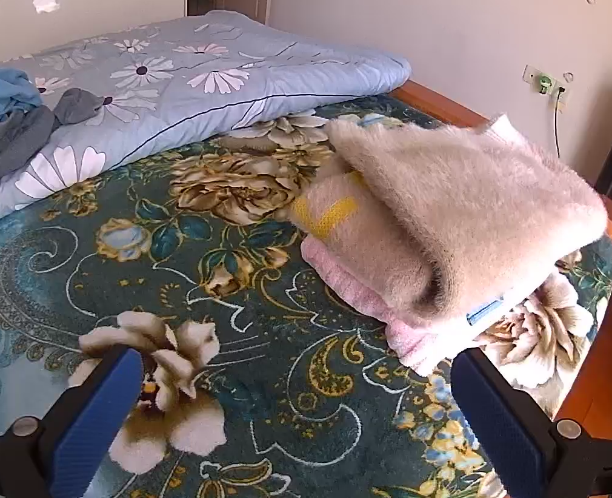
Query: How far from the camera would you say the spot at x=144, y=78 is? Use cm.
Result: I'd say 73.2 centimetres.
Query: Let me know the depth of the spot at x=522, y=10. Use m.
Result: About 1.280 metres.
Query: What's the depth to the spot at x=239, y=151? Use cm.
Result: Maybe 57.7 centimetres.
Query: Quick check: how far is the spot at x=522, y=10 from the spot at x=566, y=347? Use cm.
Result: The distance is about 170.5 centimetres.
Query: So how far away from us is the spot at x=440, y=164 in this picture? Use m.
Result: 0.294 metres.
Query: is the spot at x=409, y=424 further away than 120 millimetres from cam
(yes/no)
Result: Yes.
